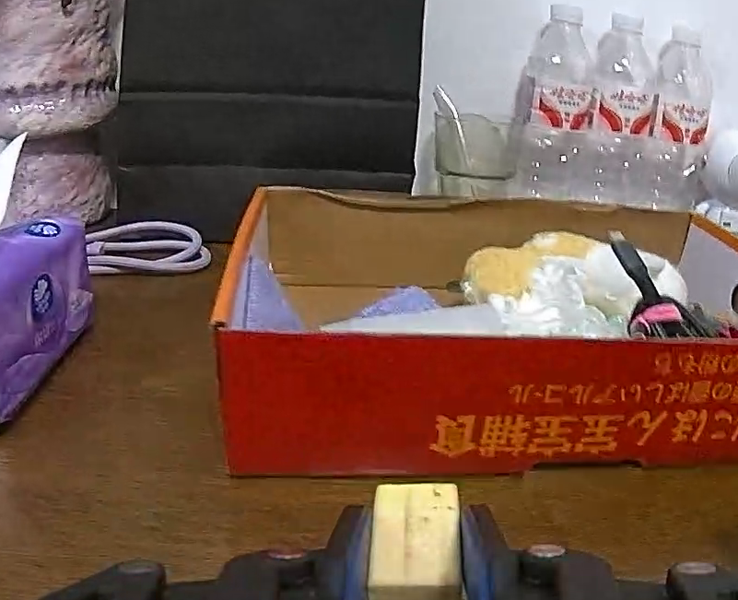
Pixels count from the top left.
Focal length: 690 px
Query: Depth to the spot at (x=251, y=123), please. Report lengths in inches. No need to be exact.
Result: Its depth is about 22 in.
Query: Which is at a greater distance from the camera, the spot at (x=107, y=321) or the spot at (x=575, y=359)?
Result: The spot at (x=107, y=321) is more distant.
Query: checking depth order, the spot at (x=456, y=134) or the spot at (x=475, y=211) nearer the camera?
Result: The spot at (x=475, y=211) is the nearer one.
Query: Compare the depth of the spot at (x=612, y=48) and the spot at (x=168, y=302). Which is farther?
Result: I think the spot at (x=612, y=48).
